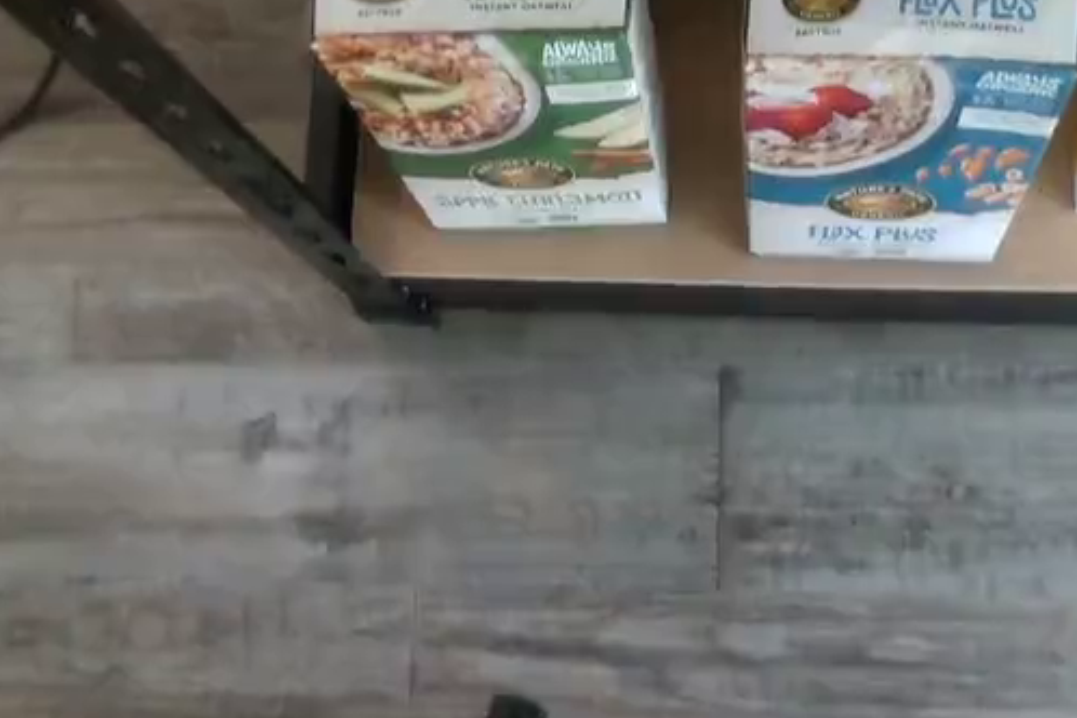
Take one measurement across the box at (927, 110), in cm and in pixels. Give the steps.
Real span: about 12.2 cm
Endpoints: (747, 110), (1060, 110)
Span in the image = 1060 - 747 = 313 px
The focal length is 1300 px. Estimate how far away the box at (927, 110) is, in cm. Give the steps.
Depth = focal length * real span / span in the image = 1300 * 12.2 / 313 = 50.7 cm
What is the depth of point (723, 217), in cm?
69.7
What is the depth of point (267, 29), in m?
0.826
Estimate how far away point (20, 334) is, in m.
0.815
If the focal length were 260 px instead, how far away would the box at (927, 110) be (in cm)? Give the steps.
Depth = focal length * real span / span in the image = 260 * 12.2 / 313 = 10.1 cm
